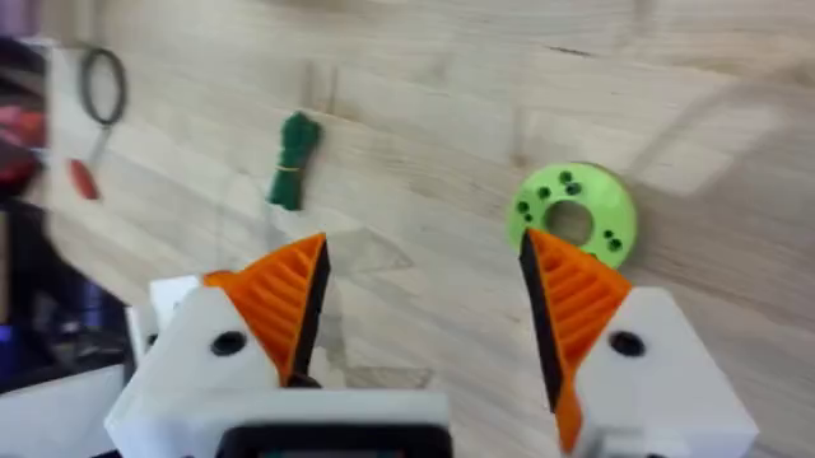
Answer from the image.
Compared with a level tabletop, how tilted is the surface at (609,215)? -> ~2 degrees
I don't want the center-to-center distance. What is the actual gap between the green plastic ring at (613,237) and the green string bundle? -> ~211 mm
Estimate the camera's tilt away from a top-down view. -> ~33 degrees
